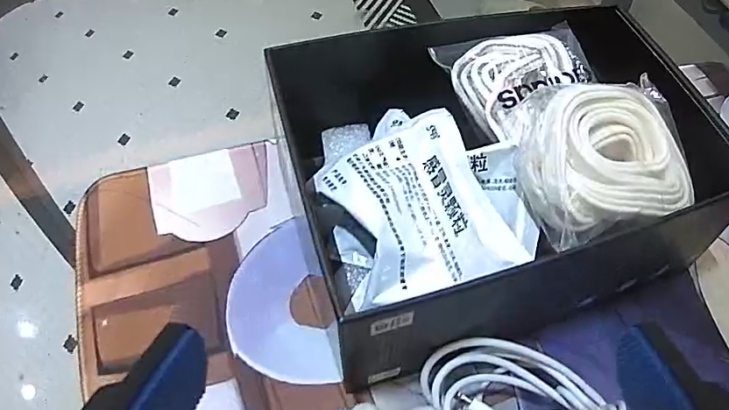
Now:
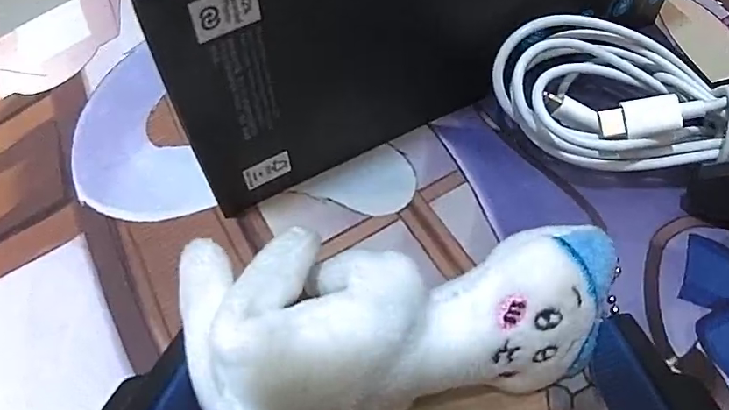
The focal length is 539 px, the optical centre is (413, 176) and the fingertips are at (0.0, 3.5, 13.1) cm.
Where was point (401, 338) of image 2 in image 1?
out of view
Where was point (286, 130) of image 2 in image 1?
[405, 359]
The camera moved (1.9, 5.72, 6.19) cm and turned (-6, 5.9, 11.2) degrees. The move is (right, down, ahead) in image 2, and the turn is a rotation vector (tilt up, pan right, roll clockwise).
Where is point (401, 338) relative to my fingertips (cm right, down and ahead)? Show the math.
In image 1: out of view, so can't triangulate
Depth ≈ 9.4 cm
Right of the camera = (x − centre x) × depth ÷ focal length = (401 − 413) × 9.4 ÷ 539 = -0.2 cm
Down from the camera = (y − centre y) × depth ÷ focal length = (338 − 176) × 9.4 ÷ 539 = 2.8 cm
From the fingertips = (right, down, depth) − fingertips = (-0.2, 2.8, 9.4) − (0.0, 3.5, 13.1) = (-0.2, -0.7, -3.7) cm
Would the fingertips close on that exact spot? maybe
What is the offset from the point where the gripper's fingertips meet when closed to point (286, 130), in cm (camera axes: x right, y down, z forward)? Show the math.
In image 1: (405, 359)
Lens distortion: small
With the camera's turn undone = (405, 359) rotated by (6, -5.9, -11.2) degrees = (380, 302)
Parallax in y = 302 − 130 = 172 px
Pixels from centre = 302 − 176 = 126 px
Depth = (focal length × move down − pixels from centre × move ahead) ÷ parallax = (539 × 5.72 − 126 × 6.19) ÷ 172 = (3083.08 − 779.94) ÷ 172 = 2303.14 ÷ 172 = 13.4 cm
Right of the camera = (x − centre x) × depth ÷ focal length = (286 − 413) × 13.4 ÷ 539 = -3.2 cm
Down from the camera = (y − centre y) × depth ÷ focal length = (130 − 176) × 13.4 ÷ 539 = -1.1 cm
From the fingertips = (right, down, depth) − fingertips = (-3.2, -1.1, 13.4) − (0.0, 3.5, 13.1) = (-3.2, -4.6, 0.3) cm
Would the fingertips close on that exact spot? no
